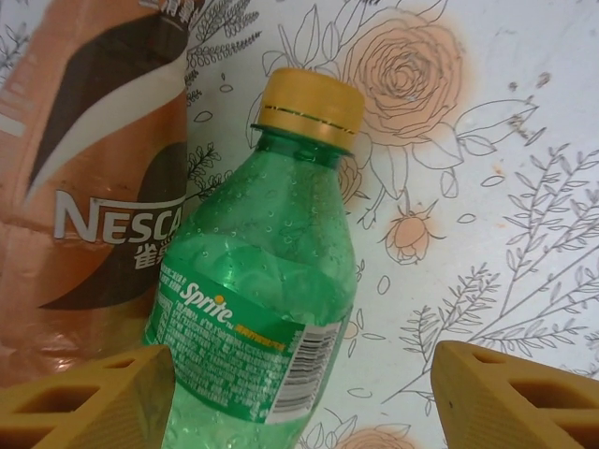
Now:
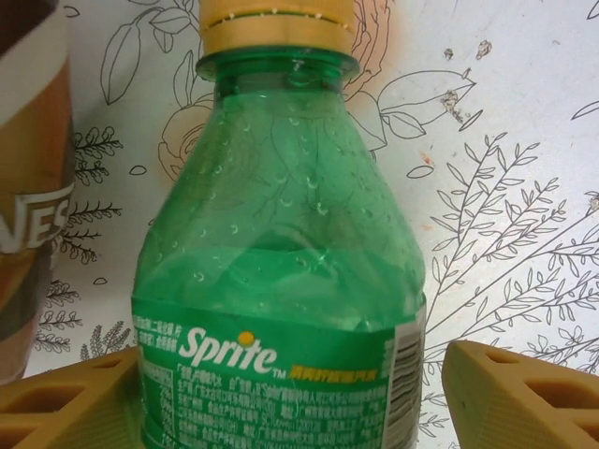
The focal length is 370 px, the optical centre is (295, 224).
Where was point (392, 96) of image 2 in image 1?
[466, 124]
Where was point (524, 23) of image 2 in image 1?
[579, 55]
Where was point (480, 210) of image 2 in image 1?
[548, 208]
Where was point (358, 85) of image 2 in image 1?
[438, 118]
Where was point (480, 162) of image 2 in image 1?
[546, 169]
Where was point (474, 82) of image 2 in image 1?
[536, 106]
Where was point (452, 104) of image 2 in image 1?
[518, 125]
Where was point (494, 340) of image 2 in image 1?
[569, 320]
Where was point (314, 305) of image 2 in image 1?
moved
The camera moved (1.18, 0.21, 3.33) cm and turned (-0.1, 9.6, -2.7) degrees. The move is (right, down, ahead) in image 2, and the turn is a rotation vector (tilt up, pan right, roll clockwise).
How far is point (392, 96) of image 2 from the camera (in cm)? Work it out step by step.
Same point in image 1: (466, 124)
Lens distortion: small
Corrected for the turn = (466, 124) rotated by (0.1, -9.6, 2.7) degrees = (400, 136)
Shift in y = 136 − 96 = 40 px
Pixels from centre = 136 − 224 = -88 px
Depth = (focal length × move down − pixels from centre × move ahead) ÷ shift = (370 × 0.21 − (-88) × 3.33) ÷ 40 = (77.7 − (-293.04)) ÷ 40 = 370.74 ÷ 40 = 9.3 cm
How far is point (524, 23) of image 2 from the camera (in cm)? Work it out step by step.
Same point in image 1: (579, 55)
Lens distortion: small
Corrected for the turn = (579, 55) rotated by (0.1, -9.6, 2.7) degrees = (498, 83)
Shift in y = 83 − 23 = 60 px
Pixels from centre = 83 − 224 = -141 px
Depth = (focal length × move down − pixels from centre × move ahead) ÷ shift = (370 × 0.21 − (-141) × 3.33) ÷ 60 = (77.7 − (-469.53)) ÷ 60 = 547.23 ÷ 60 = 9.1 cm
